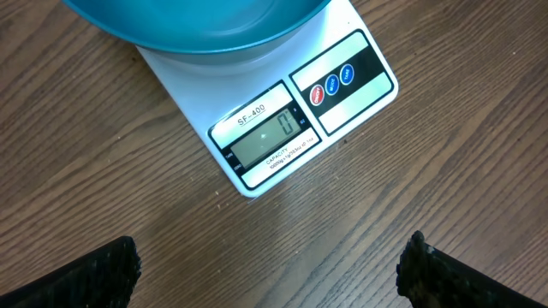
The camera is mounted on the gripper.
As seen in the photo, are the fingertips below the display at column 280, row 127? Yes.
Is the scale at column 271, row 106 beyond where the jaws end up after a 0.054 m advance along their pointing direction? Yes.
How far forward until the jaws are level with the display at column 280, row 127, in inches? ~4.9 in.
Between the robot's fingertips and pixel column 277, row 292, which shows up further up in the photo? The robot's fingertips.
